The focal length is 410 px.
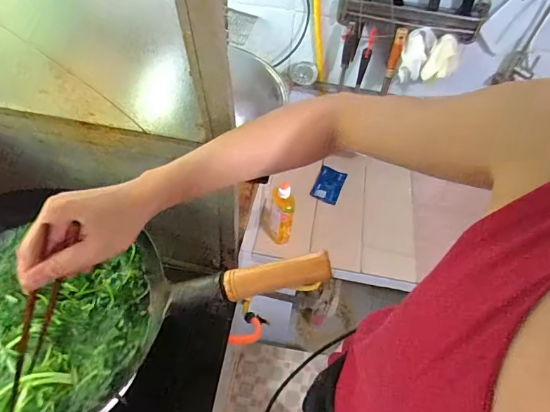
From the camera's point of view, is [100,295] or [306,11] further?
[306,11]

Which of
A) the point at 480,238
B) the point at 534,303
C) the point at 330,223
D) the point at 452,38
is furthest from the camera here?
the point at 330,223

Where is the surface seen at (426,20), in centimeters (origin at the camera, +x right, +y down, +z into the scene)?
(35.5, -43.4, 94.4)

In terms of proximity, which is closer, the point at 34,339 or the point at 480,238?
the point at 480,238

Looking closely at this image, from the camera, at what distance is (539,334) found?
0.20 meters

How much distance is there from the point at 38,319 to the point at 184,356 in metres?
0.21

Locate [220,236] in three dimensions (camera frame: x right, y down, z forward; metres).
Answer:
(-0.093, 0.052, 0.717)

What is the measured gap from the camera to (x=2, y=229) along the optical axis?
589 millimetres

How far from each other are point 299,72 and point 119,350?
0.87 m

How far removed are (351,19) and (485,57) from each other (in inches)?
13.65

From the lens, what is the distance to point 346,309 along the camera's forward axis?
1802 millimetres

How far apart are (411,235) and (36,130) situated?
2.953ft

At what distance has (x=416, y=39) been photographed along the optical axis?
0.97m

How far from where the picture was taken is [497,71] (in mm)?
1027

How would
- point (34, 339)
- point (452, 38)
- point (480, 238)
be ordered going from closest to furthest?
point (480, 238) → point (34, 339) → point (452, 38)

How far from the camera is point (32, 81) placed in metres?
0.52

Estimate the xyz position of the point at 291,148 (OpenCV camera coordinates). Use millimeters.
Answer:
(16, -56, 402)

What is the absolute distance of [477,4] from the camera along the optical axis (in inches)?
36.07

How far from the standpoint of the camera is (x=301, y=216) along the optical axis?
126.0 centimetres

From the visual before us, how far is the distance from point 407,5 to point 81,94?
774mm

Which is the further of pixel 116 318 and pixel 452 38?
pixel 452 38

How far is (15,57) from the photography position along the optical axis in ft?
1.58

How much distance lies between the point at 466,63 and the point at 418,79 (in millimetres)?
121
